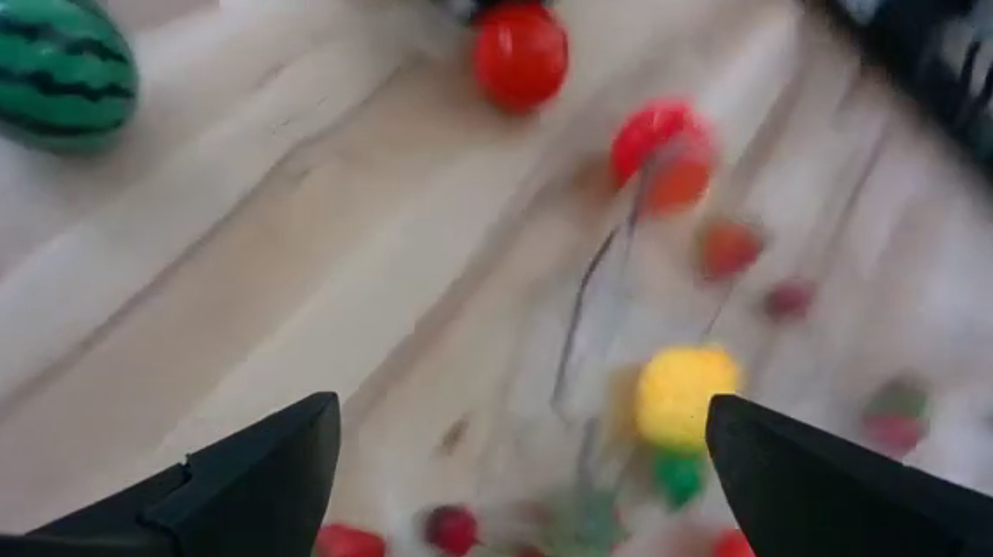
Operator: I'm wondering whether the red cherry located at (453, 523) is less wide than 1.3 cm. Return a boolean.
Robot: false
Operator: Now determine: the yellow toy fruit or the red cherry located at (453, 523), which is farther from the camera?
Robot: yellow toy fruit
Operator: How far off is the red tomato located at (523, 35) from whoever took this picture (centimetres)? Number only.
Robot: 28.9
